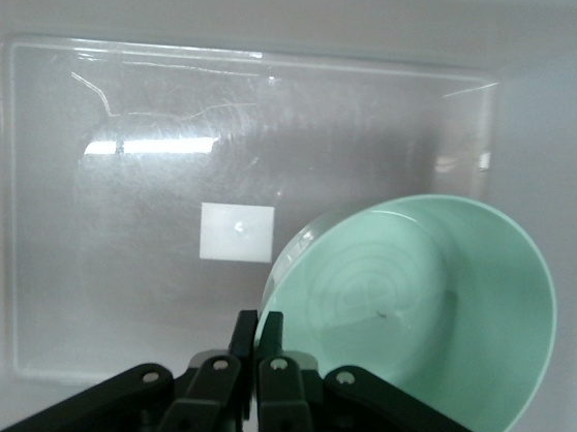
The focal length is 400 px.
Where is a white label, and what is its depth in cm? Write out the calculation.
Pixel: (237, 232)
Edges: (200, 230), (272, 234)
Size in pixels = sqrt((272 - 200)^2 + (234 - 230)^2) = 72 px
Real size ≈ 4.4 cm
Depth = focal length * real size / size in pixels = 400 * 4.4 / 72 = 24.4 cm
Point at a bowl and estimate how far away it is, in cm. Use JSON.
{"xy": [425, 308], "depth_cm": 19.5}
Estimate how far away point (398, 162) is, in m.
0.246
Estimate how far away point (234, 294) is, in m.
0.252
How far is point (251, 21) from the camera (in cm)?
19.6
